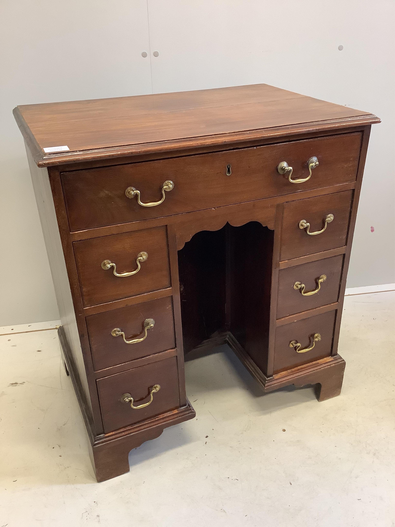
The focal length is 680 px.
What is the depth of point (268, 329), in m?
1.644
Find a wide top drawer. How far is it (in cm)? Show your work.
Position in the image: (207, 181)
Endpoints: (66, 202), (358, 156)
Size in the image = sqrt((358 - 66)**2 + (202 - 156)**2) = 296 px
Physical size ~ 60.7 cm
Depth = focal length * physical size / size in the image = 680 * 60.7 / 296 = 139.4 cm
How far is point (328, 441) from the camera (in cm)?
167.6
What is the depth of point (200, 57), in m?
1.864
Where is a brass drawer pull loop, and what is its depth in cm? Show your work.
Position in the image: (137, 193)
Endpoints: (127, 197), (173, 188)
Size in the image = sqrt((173 - 127)**2 + (197 - 188)**2) = 47 px
Physical size ~ 9.4 cm
Depth = focal length * physical size / size in the image = 680 * 9.4 / 47 = 136.0 cm
